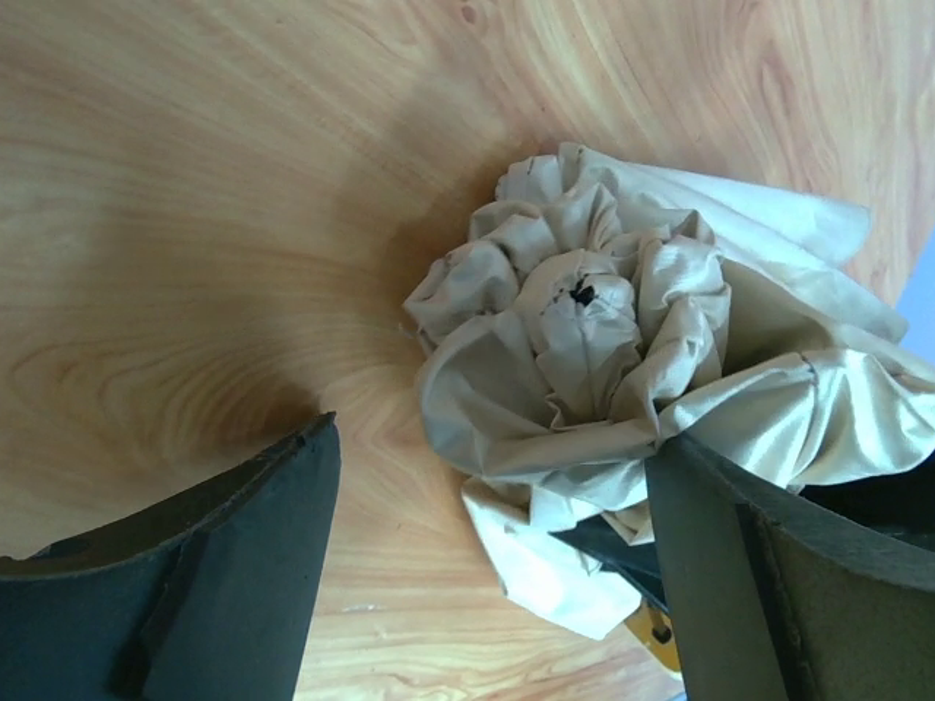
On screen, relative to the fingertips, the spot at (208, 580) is lower.
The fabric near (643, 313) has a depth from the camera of 14 cm.
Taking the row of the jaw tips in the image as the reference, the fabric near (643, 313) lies above it.
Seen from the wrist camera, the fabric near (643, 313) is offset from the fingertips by 3 cm to the right.
